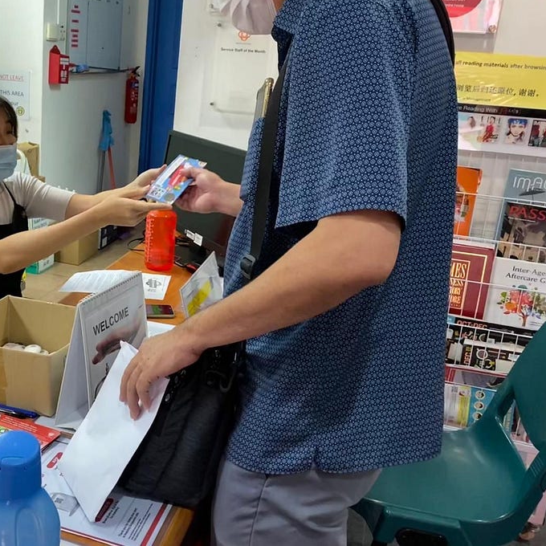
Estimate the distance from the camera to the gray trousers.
1.5 metres
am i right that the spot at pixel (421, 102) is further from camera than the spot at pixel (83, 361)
nope
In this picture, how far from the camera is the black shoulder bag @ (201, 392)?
1.6 metres
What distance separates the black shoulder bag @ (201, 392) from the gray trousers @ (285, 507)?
0.2 metres
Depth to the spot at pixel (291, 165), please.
1.4 metres
